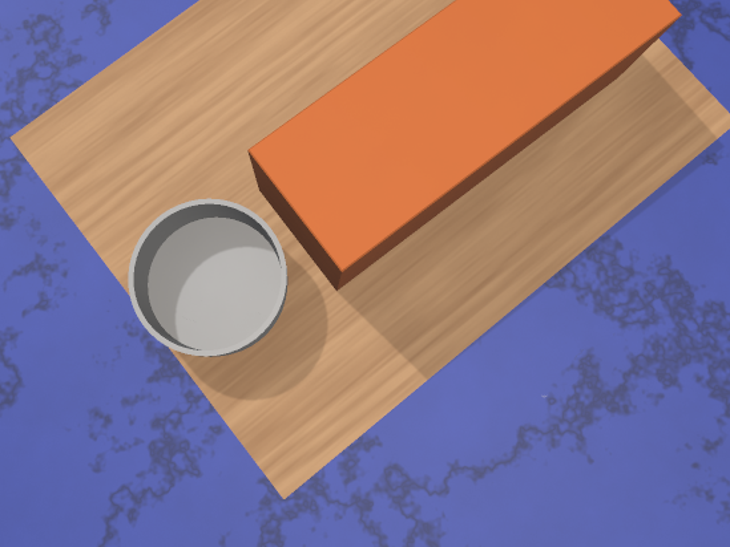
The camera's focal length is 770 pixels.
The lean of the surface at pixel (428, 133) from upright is 90°.
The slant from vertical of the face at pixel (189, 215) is 2°.
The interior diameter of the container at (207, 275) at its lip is 3.1 inches.
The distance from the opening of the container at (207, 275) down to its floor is 1.3 inches.
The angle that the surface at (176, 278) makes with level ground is 0°.
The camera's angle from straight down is 8°.
